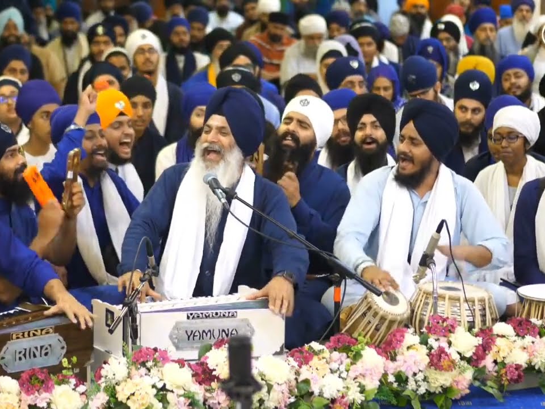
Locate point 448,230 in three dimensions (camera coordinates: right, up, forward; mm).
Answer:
(770, -116, 5280)

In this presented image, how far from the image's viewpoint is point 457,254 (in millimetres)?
5956

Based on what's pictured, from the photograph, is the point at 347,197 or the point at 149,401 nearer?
the point at 149,401

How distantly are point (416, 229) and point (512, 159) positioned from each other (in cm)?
160

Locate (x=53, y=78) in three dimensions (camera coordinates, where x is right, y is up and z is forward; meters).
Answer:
(-2.35, 1.35, 12.79)

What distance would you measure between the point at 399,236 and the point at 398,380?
1400 mm

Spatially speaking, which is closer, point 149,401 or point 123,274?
point 149,401

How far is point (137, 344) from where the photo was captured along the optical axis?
5.00 m

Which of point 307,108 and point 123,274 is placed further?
point 307,108

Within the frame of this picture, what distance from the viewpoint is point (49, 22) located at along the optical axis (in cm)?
1533

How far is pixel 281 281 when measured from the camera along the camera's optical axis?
5508 millimetres

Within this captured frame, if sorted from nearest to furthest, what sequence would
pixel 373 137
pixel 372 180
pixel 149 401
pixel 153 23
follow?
pixel 149 401, pixel 372 180, pixel 373 137, pixel 153 23

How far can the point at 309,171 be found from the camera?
7201mm

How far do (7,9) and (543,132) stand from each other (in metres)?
6.68

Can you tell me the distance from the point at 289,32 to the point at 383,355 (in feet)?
30.0

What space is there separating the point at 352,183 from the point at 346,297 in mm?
1549

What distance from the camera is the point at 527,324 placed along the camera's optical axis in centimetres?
539

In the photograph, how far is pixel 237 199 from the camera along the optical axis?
5849 mm

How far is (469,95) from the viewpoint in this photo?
9.31 meters

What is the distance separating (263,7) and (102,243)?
863 cm

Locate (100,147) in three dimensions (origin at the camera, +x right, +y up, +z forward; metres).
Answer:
(-1.02, 0.33, 7.07)

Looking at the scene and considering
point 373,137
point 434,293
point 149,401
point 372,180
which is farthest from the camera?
point 373,137

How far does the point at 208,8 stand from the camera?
55.8 ft
